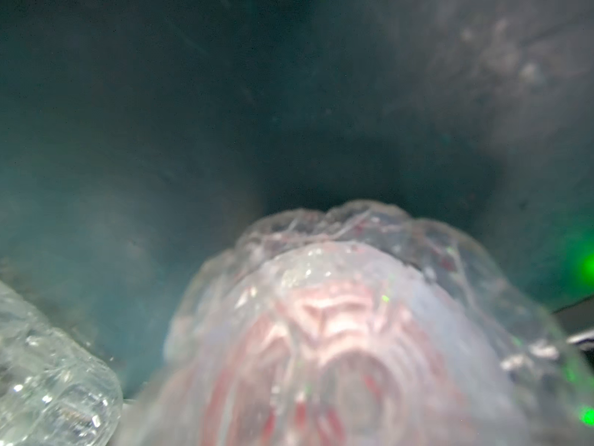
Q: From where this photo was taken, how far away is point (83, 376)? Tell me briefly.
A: The range from the camera to point (83, 376) is 152 mm.
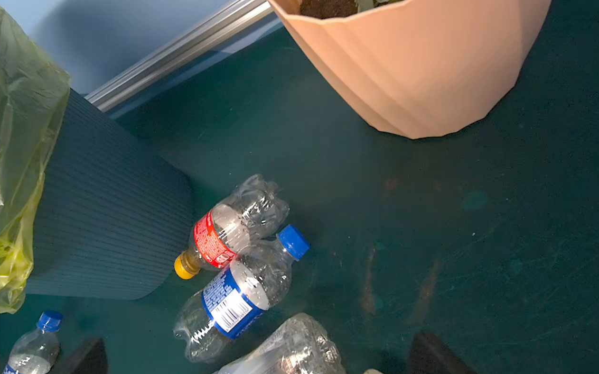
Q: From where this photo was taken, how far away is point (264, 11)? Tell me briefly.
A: The range from the camera to point (264, 11) is 419 mm.
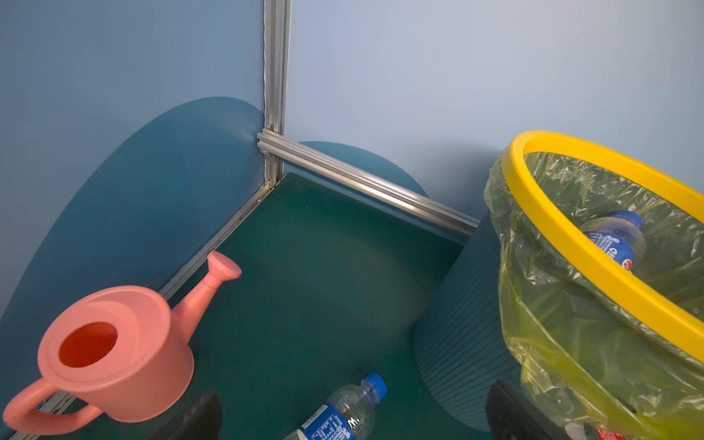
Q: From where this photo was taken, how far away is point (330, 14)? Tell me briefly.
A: The range from the camera to point (330, 14) is 447 mm.
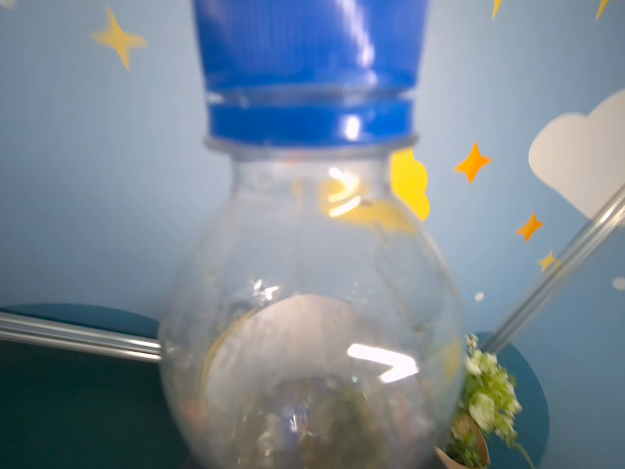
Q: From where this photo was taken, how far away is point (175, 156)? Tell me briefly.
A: The range from the camera to point (175, 156) is 403 mm.
